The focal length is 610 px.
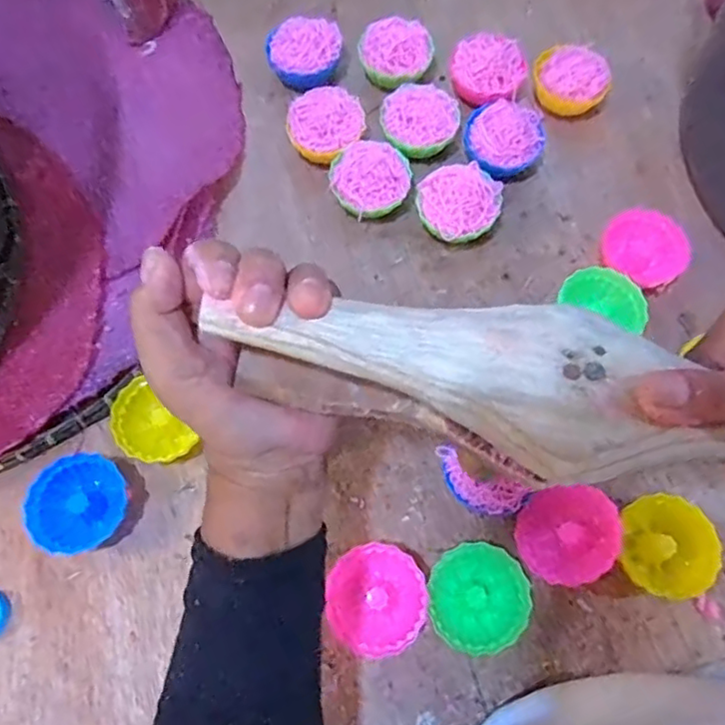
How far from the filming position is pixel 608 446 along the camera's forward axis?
0.227 metres

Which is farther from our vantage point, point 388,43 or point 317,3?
point 317,3

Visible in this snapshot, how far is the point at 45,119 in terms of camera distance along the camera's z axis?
493 millimetres

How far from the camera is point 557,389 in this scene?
22.8cm

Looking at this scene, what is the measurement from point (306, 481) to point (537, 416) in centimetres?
11.5

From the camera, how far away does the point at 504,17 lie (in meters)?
0.566

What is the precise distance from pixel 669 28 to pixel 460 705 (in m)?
0.584

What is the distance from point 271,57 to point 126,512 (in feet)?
1.217

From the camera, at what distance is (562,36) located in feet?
1.818

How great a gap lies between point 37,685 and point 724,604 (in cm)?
42.5

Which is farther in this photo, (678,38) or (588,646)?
(678,38)

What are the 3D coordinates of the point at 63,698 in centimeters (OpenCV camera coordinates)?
(-18.0, 20.2, 35.9)

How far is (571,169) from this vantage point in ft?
1.655

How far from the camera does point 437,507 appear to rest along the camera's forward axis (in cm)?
40.0

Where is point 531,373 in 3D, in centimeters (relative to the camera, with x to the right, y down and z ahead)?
(6.3, 0.5, 22.8)

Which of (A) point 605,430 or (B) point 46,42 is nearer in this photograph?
(A) point 605,430

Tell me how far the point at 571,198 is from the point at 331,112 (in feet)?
0.662

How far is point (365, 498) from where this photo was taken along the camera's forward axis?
0.403 metres

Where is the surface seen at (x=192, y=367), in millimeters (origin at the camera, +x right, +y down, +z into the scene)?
(-71, 3, 255)

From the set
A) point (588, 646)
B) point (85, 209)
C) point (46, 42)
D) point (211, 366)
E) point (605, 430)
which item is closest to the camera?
point (605, 430)

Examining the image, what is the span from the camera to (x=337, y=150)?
476 mm

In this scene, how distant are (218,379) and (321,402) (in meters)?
0.045

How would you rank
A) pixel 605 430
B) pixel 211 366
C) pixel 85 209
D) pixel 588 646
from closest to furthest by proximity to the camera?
pixel 605 430
pixel 211 366
pixel 588 646
pixel 85 209
